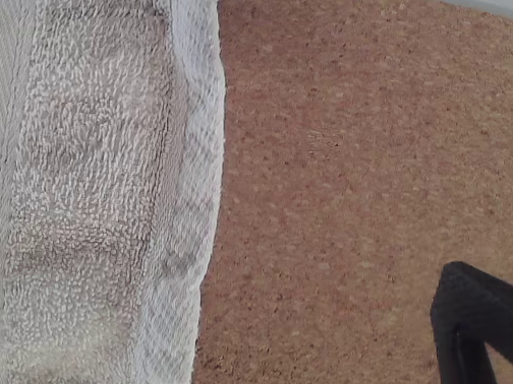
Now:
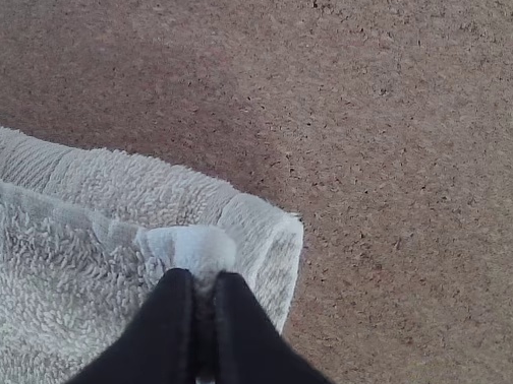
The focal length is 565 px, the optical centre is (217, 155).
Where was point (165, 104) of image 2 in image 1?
out of view
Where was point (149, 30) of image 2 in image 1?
out of view
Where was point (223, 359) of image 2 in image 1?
on the gripper
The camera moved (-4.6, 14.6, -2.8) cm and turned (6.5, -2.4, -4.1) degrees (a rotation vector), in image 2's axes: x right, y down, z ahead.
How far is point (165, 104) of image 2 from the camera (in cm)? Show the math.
In image 1: out of view, so can't triangulate
Depth by eye ≈ 17.7 cm
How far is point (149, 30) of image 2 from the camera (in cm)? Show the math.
In image 1: out of view, so can't triangulate
Depth by eye ≈ 18.2 cm
